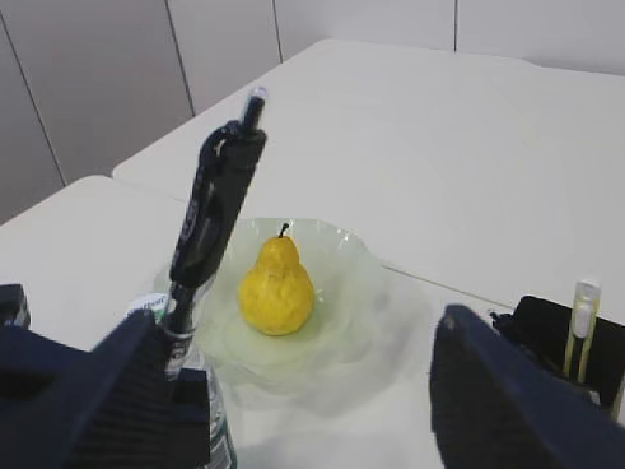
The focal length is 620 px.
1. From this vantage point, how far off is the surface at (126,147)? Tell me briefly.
The surface at (126,147) has a depth from the camera of 61.8 inches.
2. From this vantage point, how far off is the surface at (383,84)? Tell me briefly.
The surface at (383,84) has a depth from the camera of 42.5 inches.
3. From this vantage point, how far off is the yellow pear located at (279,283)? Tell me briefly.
The yellow pear located at (279,283) has a depth from the camera of 22.5 inches.
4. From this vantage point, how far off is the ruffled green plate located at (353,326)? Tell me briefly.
The ruffled green plate located at (353,326) has a depth from the camera of 23.2 inches.
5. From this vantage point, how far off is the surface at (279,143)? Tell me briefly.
The surface at (279,143) has a depth from the camera of 37.1 inches.
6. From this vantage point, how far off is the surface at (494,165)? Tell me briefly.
The surface at (494,165) has a depth from the camera of 32.2 inches.
